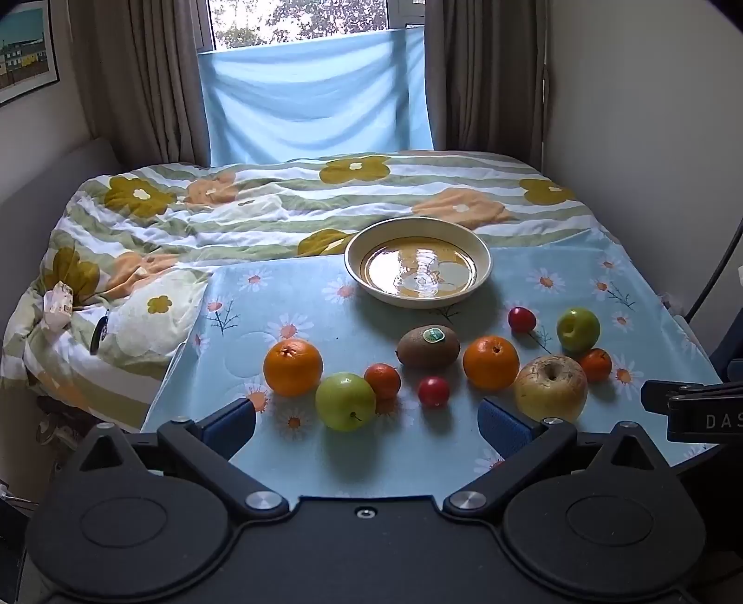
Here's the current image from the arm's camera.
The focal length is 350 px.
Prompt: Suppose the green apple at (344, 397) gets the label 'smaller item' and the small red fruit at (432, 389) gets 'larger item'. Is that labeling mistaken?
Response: Yes

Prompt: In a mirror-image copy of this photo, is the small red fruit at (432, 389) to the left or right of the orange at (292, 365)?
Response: Left

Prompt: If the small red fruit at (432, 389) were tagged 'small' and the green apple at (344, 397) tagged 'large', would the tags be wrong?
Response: No

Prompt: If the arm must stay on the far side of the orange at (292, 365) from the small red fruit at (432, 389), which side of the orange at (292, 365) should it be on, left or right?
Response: Left

